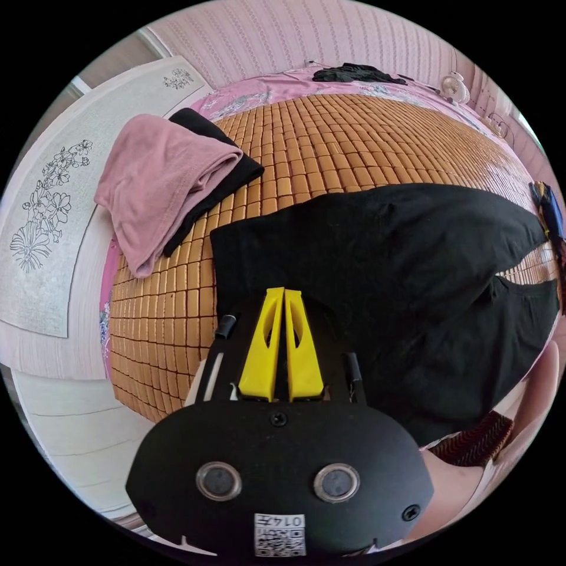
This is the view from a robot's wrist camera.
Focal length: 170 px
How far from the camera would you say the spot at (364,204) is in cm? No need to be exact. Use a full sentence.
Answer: The spot at (364,204) lies at roughly 22 cm from the camera.
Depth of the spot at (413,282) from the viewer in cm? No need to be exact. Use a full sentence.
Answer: The spot at (413,282) sits 19 cm from the camera.
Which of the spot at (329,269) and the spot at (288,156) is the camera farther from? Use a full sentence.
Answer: Comparing the spot at (329,269) with the spot at (288,156), the object at greater depth is the spot at (288,156).
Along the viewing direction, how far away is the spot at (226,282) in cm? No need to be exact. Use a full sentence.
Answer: From where the picture was taken, the spot at (226,282) is about 26 cm away.
